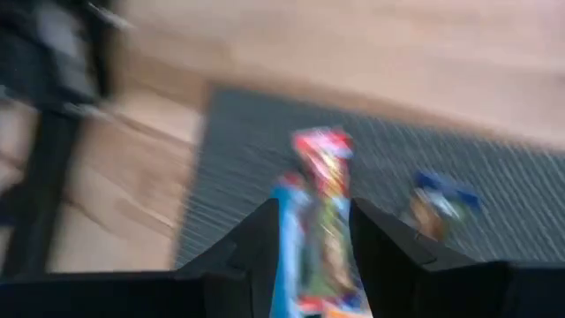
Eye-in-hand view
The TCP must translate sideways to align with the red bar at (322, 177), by 1.6 cm right.
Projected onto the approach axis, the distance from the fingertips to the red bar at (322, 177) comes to 11.0 cm.
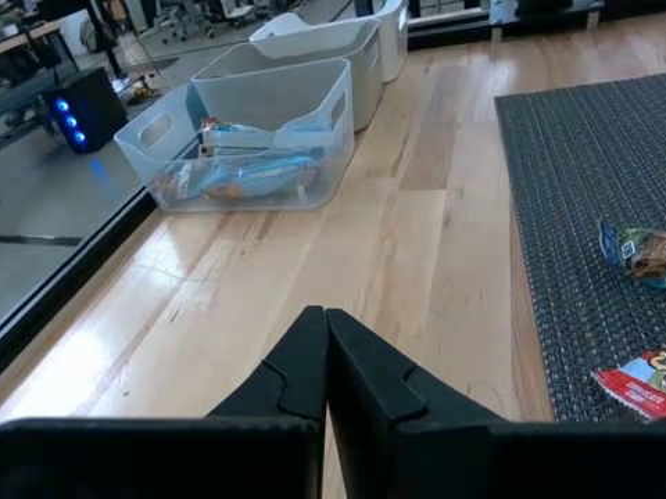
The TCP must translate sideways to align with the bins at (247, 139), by 4.7 cm left.
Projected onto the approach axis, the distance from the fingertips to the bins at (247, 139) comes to 27.9 cm.
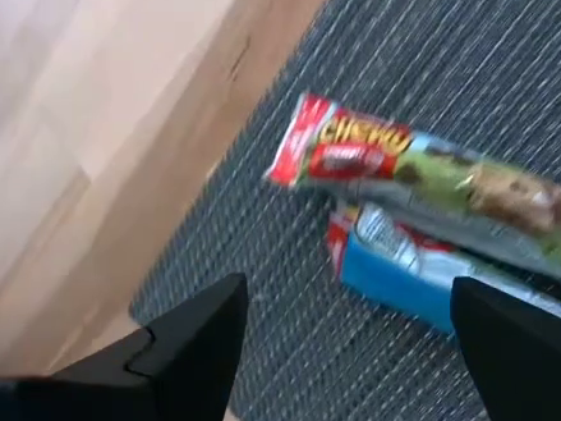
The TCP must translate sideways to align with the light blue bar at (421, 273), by 2.4 cm right.
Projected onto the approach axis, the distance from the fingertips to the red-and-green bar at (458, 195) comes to 3.4 cm.
